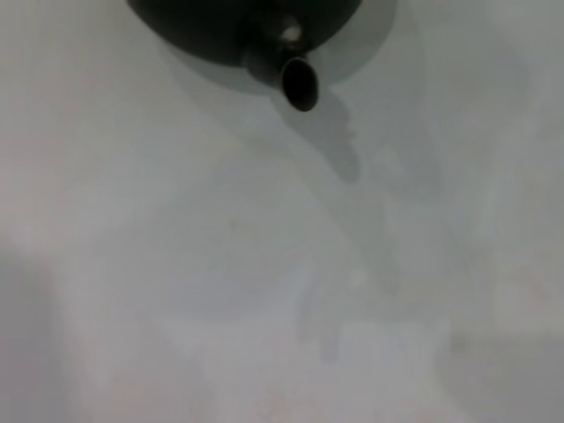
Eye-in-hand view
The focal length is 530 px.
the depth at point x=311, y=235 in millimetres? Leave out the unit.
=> 275
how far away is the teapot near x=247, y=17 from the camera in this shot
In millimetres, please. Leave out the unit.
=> 234
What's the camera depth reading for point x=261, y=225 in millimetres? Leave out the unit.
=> 275
